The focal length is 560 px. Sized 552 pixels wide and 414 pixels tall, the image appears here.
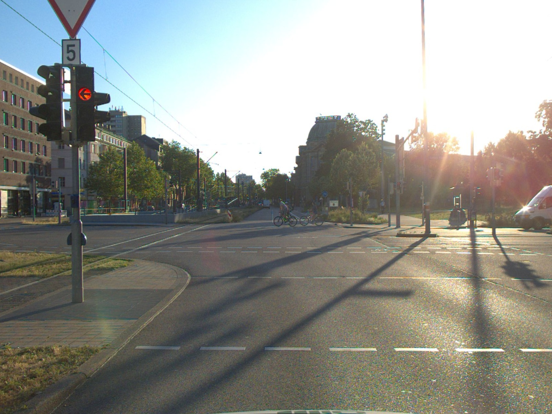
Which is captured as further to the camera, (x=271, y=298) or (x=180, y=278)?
(x=180, y=278)

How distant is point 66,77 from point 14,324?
3.65m

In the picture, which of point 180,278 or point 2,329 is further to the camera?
point 180,278

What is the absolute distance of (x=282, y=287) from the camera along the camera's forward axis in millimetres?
10315

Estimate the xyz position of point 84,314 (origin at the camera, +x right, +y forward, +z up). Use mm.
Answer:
(-2628, 7749, -1415)

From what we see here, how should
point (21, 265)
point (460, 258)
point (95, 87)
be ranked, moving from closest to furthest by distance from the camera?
point (95, 87), point (21, 265), point (460, 258)

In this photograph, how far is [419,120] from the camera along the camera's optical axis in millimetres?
32893

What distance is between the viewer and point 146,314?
25.5 ft

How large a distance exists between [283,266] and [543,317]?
277 inches

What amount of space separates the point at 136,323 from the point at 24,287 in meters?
4.66

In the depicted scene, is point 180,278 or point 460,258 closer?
point 180,278

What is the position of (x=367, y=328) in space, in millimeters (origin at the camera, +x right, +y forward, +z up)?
(1153, 6956, -1448)

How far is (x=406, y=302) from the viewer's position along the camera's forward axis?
879 cm

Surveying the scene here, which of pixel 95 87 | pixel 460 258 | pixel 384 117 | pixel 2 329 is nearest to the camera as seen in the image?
pixel 2 329

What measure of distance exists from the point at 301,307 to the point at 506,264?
27.9 ft

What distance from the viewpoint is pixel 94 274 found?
1254 centimetres

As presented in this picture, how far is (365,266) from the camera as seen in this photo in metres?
13.8

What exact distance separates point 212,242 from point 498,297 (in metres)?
14.7

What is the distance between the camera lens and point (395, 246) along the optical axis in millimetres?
20471

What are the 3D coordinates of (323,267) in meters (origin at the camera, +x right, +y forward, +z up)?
(1.16, 13.55, -1.41)

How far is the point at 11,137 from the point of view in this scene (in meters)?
80.4

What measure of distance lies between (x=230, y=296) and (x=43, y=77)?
436cm

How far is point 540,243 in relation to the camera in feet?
70.0
